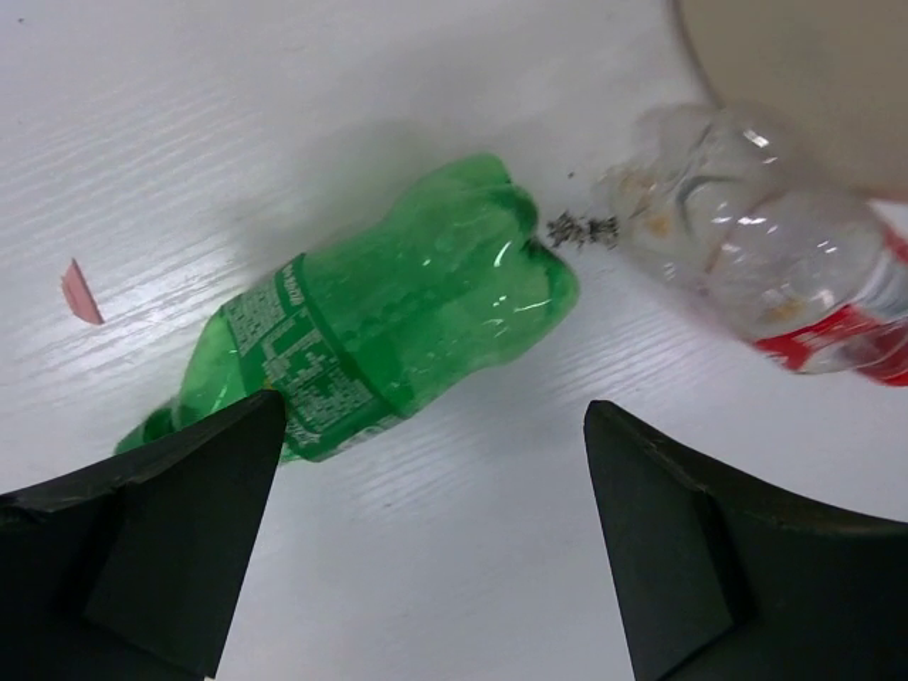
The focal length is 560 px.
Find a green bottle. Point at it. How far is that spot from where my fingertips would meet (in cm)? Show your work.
Where the fingertips would meet: pixel (431, 408), depth: about 14.9 cm
Green bottle: pixel (371, 322), depth: about 15.3 cm
Forward = object depth - fingertip depth = 15.3 - 14.9 = 0.4 cm
Right of the fingertips: about -1.7 cm
Down from the fingertips: about -2.3 cm
Straight-line distance = sqrt(forward^2 + right^2 + down^2) = sqrt(0.4^2 + (-1.7)^2 + (-2.3)^2) = 2.9 cm
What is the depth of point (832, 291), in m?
0.176
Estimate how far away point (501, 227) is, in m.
0.159
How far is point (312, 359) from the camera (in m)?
0.151
